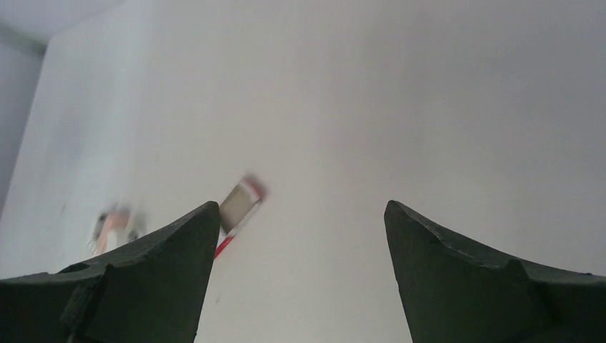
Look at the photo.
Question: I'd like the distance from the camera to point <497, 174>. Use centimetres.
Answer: 25.9 centimetres

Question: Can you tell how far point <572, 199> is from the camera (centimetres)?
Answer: 23.2 centimetres

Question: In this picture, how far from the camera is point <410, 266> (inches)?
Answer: 4.5 inches

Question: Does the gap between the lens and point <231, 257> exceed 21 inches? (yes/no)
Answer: no

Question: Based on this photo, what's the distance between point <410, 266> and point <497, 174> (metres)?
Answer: 0.193 metres

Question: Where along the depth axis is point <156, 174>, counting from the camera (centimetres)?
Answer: 44.9 centimetres

